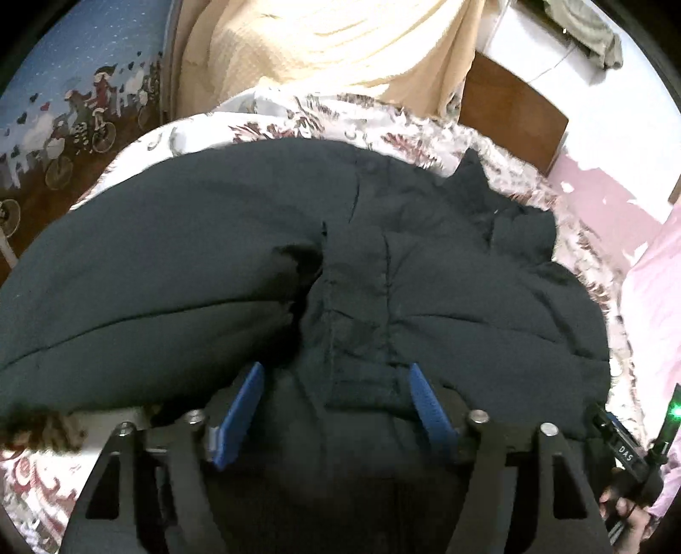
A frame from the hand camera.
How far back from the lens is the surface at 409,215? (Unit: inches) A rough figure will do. It's 9 in away.
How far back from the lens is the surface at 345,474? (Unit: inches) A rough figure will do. It's 4 in away.
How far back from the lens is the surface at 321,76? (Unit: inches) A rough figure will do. It's 25 in away.
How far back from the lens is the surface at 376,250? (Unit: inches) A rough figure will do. It's 7 in away.
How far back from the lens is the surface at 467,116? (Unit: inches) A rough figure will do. It's 40 in away.
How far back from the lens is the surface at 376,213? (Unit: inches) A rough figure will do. It's 8 in away.
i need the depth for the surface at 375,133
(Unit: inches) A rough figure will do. The camera is 17 in from the surface at 375,133.
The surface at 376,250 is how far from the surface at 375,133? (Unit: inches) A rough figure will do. About 15 in, straight-line.
